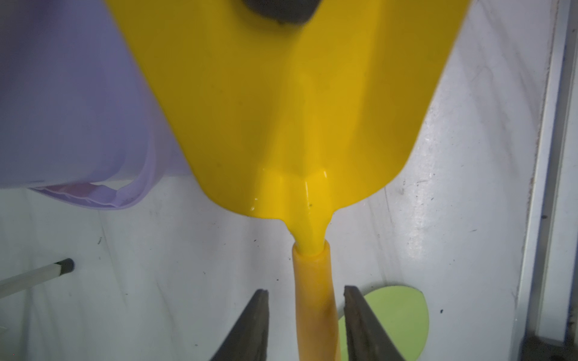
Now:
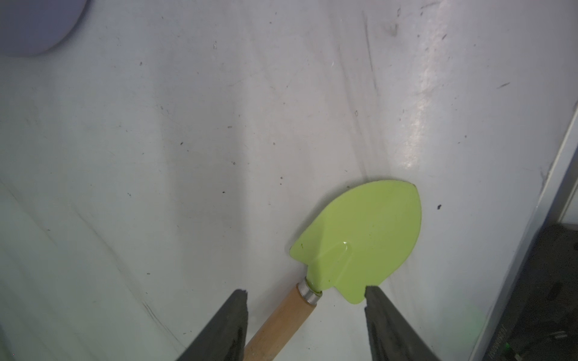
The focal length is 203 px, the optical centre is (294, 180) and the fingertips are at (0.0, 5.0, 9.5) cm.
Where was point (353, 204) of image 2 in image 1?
[377, 302]
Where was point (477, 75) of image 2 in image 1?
[456, 223]
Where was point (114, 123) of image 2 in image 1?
[210, 221]
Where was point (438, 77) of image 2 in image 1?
[431, 220]
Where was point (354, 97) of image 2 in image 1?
[377, 226]
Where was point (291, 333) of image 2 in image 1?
out of view
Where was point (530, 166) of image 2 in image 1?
[502, 287]
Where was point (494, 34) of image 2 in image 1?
[462, 201]
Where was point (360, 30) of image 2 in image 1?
[381, 189]
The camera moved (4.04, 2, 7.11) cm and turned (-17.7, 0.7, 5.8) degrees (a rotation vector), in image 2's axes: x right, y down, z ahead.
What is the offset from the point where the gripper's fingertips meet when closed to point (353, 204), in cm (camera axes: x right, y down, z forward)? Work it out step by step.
Same point in image 1: (377, 302)
Lens distortion: small
Without the rotation = (377, 302) rotated by (17.7, -0.7, -5.8) degrees = (372, 220)
Shift in x = 372 − 353 = 19 px
Pixels from centre = 372 − 294 = 78 px
Depth = (focal length × move right − pixels from centre × move ahead) / shift = (203 × 4.04 − 78 × 7.11) / 19 = (820.12 − 554.58) / 19 = 265.54 / 19 = 14.0 cm
Right of the camera = (x − centre x) × depth / focal length = (353 − 294) × 14.0 / 203 = 4.1 cm
Down from the camera = (y − centre y) × depth / focal length = (204 − 180) × 14.0 / 203 = 1.7 cm
Offset = (right, down, depth) − fingertips = (4.1, 1.7, 14.0) − (0.0, 5.0, 9.5) = (4.1, -3.3, 4.5) cm
Between the fingers? no
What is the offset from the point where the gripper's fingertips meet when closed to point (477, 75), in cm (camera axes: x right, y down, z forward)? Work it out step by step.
Same point in image 1: (456, 223)
Lens distortion: small, but non-square pixels can throw off triangulation
Depth ≈ 11.5 cm
Right of the camera ≈ 10.4 cm
Down from the camera ≈ -5.6 cm
Offset = (right, down, depth) − fingertips = (10.4, -5.6, 11.5) − (0.0, 5.0, 9.5) = (10.4, -10.6, 2.0) cm
Between the fingers? no
